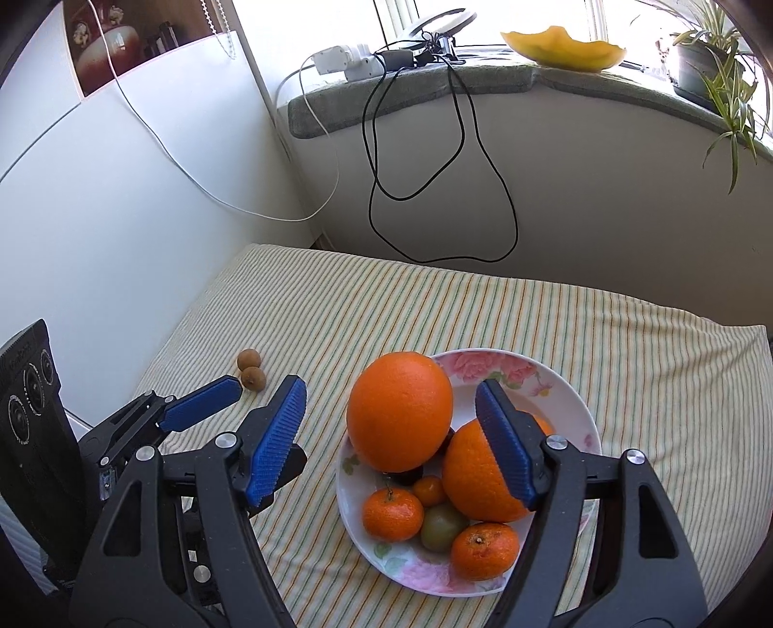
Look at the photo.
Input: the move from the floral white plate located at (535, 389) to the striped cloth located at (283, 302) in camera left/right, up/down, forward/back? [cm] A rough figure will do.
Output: Left 23 cm, then up 6 cm, then forward 16 cm
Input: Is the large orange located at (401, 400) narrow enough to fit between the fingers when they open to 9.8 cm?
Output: Yes
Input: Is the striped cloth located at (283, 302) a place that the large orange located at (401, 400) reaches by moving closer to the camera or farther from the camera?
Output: Farther
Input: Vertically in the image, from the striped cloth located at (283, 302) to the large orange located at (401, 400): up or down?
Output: Down
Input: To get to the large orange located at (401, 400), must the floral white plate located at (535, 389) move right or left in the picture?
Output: Left
